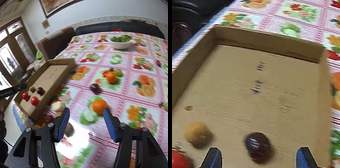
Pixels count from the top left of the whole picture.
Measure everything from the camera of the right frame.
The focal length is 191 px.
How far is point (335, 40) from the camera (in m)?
0.370
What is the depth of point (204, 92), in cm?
26.8
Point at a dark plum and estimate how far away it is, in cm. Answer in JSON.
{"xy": [256, 143], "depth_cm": 19.3}
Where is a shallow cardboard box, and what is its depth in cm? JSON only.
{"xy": [324, 97], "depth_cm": 24.1}
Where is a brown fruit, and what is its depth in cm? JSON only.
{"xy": [196, 133], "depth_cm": 20.2}
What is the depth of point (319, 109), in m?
0.243
